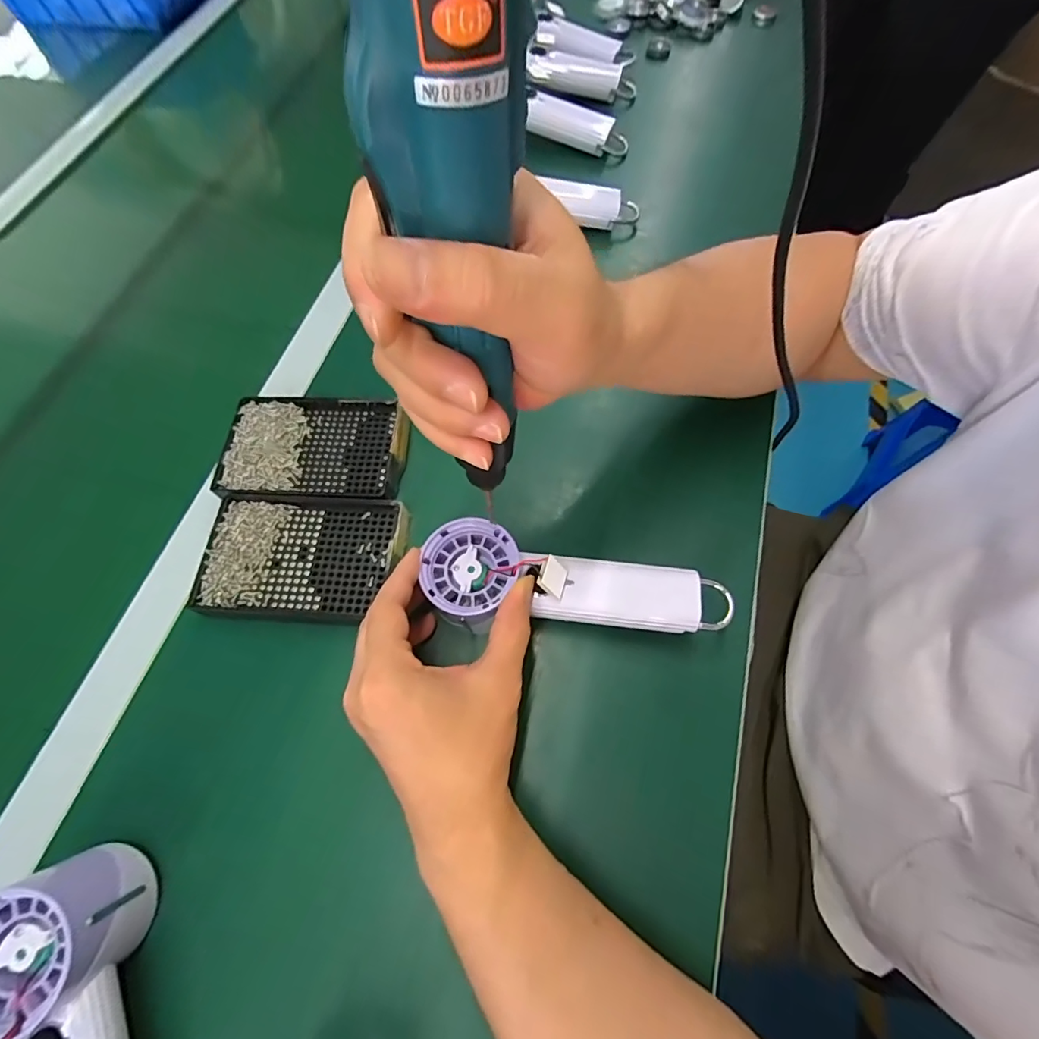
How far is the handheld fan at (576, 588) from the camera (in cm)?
30.2
